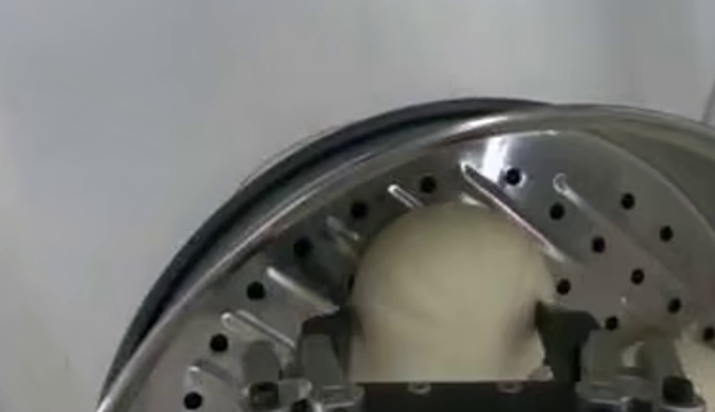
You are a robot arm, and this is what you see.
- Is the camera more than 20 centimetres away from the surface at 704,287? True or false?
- true
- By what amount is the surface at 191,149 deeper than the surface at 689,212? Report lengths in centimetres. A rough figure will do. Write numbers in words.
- twelve centimetres
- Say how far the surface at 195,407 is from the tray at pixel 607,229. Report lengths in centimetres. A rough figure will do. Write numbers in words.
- seventeen centimetres
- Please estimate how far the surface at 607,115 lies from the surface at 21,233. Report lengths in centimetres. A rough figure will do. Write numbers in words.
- thirty-two centimetres
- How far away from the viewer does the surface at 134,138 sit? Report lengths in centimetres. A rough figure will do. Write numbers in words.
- thirty-seven centimetres
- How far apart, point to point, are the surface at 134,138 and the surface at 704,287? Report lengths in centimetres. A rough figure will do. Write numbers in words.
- thirty-one centimetres
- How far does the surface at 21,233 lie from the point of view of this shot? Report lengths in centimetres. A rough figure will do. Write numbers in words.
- thirty-seven centimetres
